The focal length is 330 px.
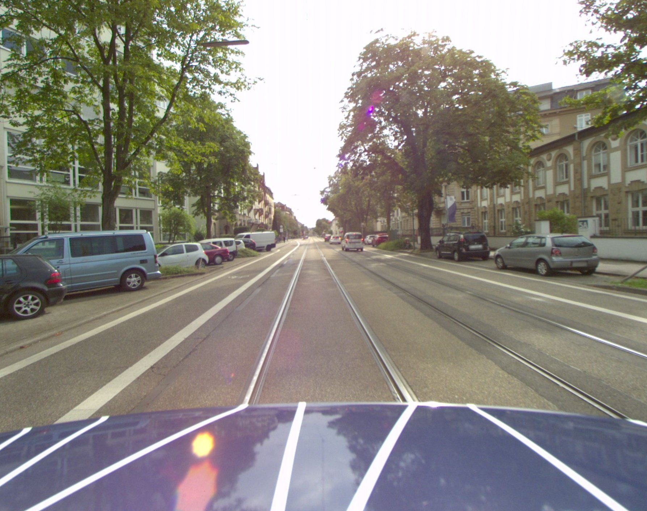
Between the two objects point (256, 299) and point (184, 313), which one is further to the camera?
point (256, 299)

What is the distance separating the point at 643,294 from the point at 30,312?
1405cm

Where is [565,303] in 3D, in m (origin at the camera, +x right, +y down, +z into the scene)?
(5.33, 1.05, 7.79)

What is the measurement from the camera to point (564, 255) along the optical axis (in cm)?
1123

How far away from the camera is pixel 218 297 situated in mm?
9361

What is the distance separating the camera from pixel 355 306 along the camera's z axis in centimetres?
762

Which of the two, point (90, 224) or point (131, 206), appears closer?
point (90, 224)

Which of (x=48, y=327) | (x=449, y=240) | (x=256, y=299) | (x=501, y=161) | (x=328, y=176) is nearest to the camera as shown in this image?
(x=48, y=327)

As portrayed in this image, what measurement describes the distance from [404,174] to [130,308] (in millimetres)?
23147

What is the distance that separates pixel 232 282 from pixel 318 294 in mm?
4523

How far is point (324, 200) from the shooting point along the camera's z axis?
70.9m

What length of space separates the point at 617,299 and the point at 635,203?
17453 mm

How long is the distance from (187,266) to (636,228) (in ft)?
84.1

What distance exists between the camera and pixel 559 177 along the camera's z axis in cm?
2604

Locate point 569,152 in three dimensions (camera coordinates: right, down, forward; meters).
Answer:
(17.62, -7.50, 24.71)

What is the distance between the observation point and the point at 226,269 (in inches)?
688

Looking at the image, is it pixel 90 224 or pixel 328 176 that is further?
pixel 328 176

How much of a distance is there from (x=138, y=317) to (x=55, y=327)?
5.06 feet

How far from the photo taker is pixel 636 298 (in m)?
8.50

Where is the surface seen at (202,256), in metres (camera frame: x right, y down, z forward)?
(-6.38, 0.03, 16.81)

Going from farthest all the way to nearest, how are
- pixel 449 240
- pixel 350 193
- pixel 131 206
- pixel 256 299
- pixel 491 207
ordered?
pixel 350 193, pixel 491 207, pixel 131 206, pixel 449 240, pixel 256 299

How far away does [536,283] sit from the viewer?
11016 mm

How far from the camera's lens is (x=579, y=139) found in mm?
23485
